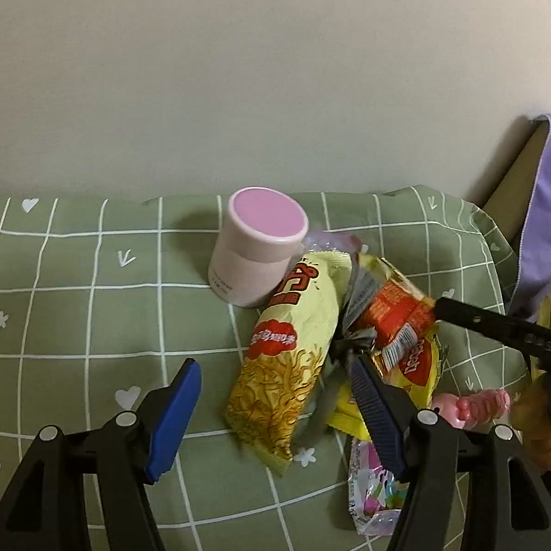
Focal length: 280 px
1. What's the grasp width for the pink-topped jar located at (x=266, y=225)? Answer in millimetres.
Approximately 43 mm.
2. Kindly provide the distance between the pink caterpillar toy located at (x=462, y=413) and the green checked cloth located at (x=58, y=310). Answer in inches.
Just about 10.9 in.
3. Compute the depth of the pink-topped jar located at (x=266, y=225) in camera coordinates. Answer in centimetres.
Maybe 14.9 cm.
